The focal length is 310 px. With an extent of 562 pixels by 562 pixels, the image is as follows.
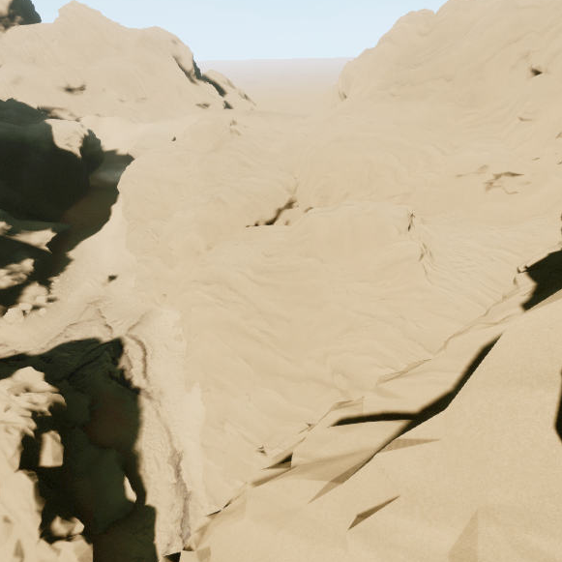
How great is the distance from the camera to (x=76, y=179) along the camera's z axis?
5202cm

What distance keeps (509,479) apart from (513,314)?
6.63 meters

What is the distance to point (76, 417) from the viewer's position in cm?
2381

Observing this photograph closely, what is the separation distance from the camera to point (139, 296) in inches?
1397

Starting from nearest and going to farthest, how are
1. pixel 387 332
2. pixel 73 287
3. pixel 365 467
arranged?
pixel 365 467 < pixel 387 332 < pixel 73 287

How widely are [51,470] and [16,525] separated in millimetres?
2872

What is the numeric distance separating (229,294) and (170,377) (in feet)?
37.0

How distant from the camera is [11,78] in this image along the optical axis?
74.9m

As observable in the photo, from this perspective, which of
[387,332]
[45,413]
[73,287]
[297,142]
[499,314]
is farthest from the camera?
[73,287]

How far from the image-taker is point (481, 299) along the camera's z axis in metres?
15.3

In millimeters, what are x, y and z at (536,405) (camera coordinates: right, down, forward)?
(2422, 1178, 2944)

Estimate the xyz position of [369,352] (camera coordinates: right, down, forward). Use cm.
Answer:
(425, 339, 1481)

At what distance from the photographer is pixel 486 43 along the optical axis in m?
21.4

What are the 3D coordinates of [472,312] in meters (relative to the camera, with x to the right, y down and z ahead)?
(9.04, 1.48, 14.54)

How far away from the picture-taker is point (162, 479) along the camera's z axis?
69.9 ft

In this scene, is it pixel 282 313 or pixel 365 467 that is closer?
pixel 365 467

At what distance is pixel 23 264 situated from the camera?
36967mm

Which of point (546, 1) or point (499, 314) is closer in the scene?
point (499, 314)

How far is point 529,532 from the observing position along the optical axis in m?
2.49

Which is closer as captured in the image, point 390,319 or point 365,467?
point 365,467

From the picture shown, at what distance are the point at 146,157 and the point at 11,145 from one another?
1022 inches

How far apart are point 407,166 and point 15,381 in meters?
31.8

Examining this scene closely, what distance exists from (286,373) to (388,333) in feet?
24.8
